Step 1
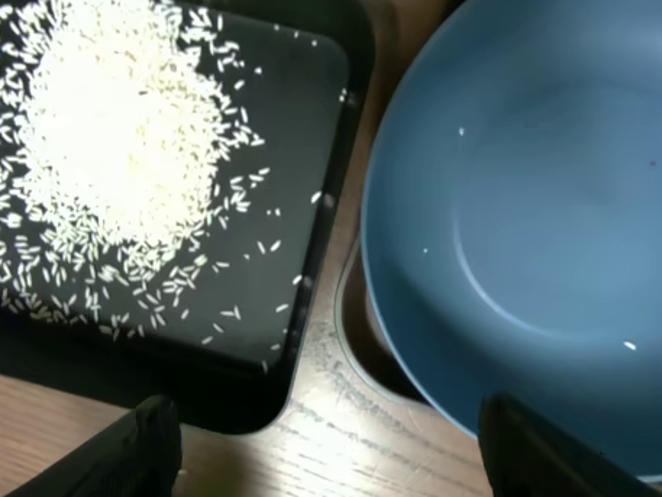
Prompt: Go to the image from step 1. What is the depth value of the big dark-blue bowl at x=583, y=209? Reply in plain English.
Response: About 21.4 cm from the camera.

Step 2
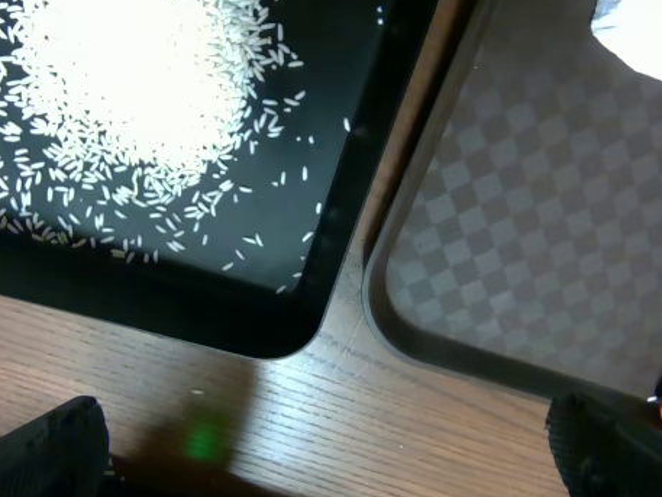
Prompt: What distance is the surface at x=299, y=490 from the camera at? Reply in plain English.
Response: Around 28.6 cm.

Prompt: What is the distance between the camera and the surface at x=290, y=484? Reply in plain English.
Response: Approximately 28.4 cm.

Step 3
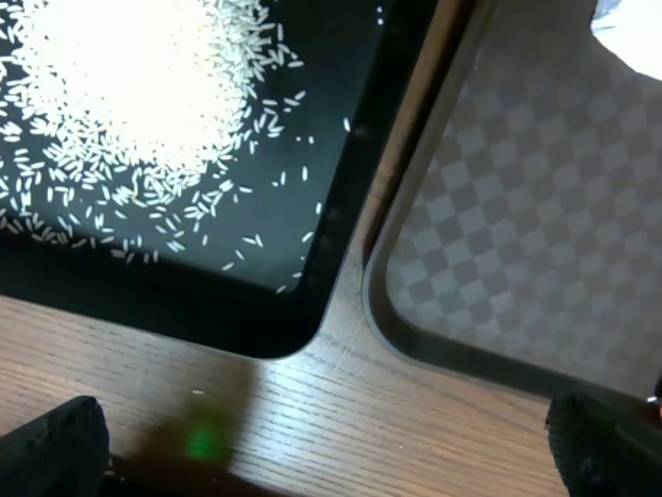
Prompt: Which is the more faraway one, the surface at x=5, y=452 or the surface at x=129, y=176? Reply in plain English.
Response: The more distant is the surface at x=129, y=176.

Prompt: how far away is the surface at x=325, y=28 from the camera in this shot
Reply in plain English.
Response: Somewhere near 20.1 cm.

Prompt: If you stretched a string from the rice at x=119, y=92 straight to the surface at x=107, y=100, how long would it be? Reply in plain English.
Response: Looks like 0.7 cm.

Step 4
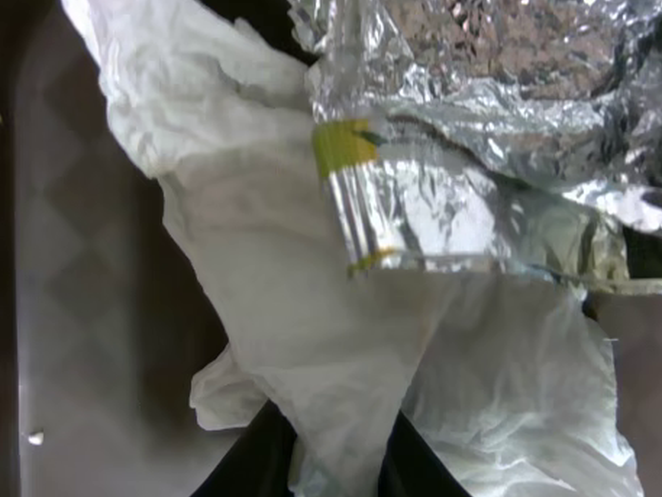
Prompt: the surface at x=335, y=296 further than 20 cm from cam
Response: nope

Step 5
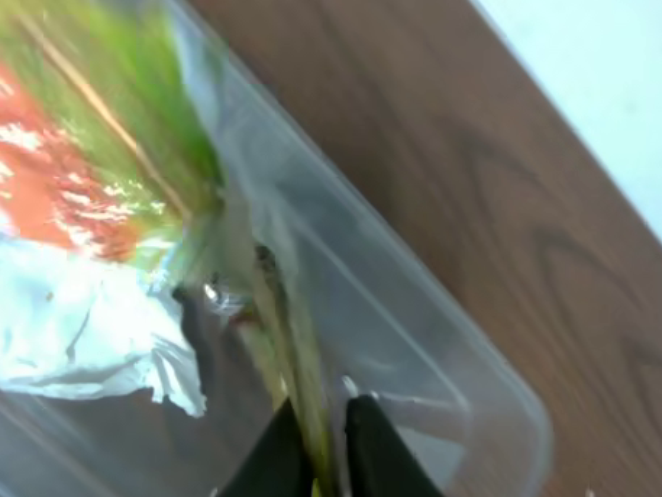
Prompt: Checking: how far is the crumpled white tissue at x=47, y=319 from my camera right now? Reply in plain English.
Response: I'd estimate 17.6 cm.

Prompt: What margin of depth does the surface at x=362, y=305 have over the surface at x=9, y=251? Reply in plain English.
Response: Close to 8.2 cm.

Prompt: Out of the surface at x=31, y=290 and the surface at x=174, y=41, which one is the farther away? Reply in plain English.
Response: The surface at x=174, y=41 lies farther out.

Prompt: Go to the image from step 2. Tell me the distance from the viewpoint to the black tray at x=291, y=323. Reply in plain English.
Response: The depth is 23.1 cm.

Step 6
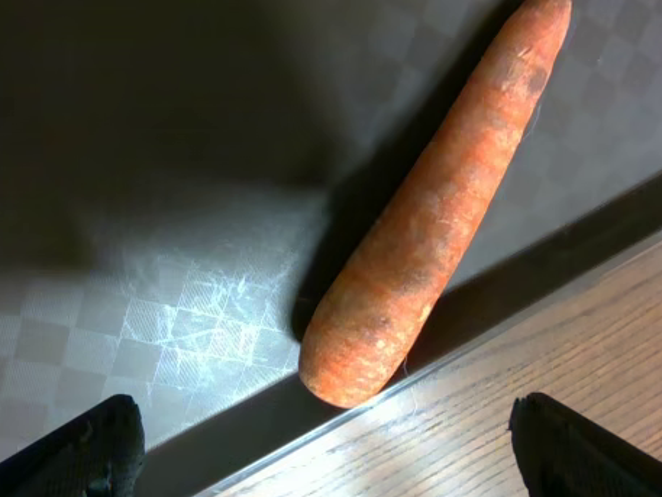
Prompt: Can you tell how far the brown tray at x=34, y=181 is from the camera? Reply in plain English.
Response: It's 11.4 cm away.

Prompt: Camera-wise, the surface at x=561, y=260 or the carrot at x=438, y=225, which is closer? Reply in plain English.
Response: Closer: the carrot at x=438, y=225

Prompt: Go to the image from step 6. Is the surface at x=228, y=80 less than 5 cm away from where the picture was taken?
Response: nope

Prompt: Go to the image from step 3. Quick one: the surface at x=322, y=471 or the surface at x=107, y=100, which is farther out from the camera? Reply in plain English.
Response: The more distant is the surface at x=322, y=471.

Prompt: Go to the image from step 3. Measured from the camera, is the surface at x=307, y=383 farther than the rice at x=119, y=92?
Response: yep

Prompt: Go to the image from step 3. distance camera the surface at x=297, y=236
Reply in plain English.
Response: It's 23.2 cm away.

